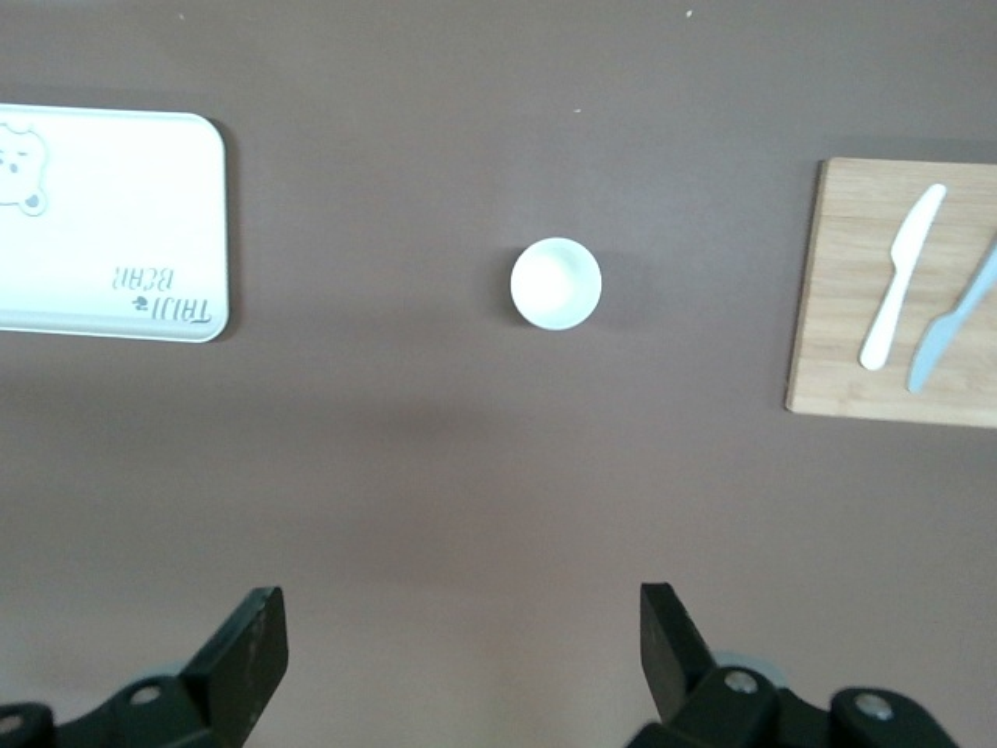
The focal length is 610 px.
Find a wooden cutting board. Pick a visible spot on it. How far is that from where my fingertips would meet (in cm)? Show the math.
Where the fingertips would meet: at (462, 596), depth ≈ 16.4 cm
Wooden cutting board: at (866, 195), depth ≈ 54.6 cm
Forward = object depth - fingertip depth = 54.6 - 16.4 = 38.2 cm
Right of the fingertips ≈ 34.4 cm
Down from the fingertips ≈ -22.5 cm
Total distance = sqrt(forward^2 + right^2 + down^2) = sqrt(38.2^2 + 34.4^2 + (-22.5)^2) = 56.1 cm
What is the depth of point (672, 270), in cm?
57.8
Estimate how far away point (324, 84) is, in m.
0.565
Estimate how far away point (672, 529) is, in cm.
62.5
